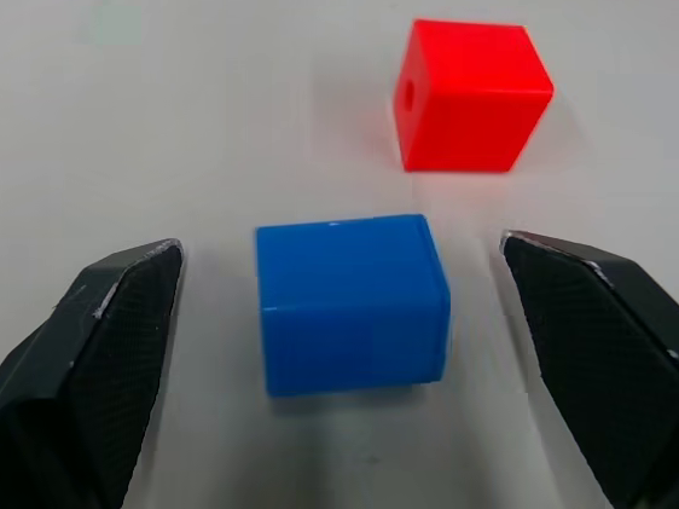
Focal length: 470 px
What gripper opening do I need for the small blue plastic cube at (x=350, y=300) (cm)? No need to be exact. About 3 cm.
The small red plastic cube at (x=469, y=93) from the small blue plastic cube at (x=350, y=300), distance (cm)? No need to be exact. About 6 cm.
Estimate the camera's range to the small red plastic cube at (x=469, y=93). In cm, please. No need to be exact. About 11 cm.
